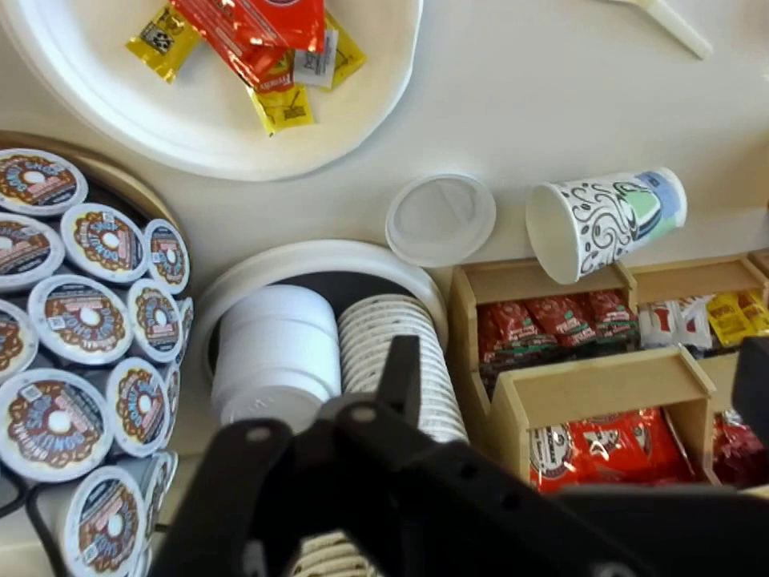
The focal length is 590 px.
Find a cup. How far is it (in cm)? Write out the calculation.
Location: (594, 217)
Endpoints: (532, 246), (674, 174)
Span in pixels = √((674 − 532)² + (246 − 174)²) = 159 px
True span ≈ 13.7 cm
Depth = focal length × true span ÷ span in pixels = 590 × 13.7 ÷ 159 = 50.8 cm
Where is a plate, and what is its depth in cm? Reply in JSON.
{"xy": [185, 121], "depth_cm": 37.8}
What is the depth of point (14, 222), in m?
0.307
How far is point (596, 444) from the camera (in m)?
0.488
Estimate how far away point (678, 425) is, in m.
0.506
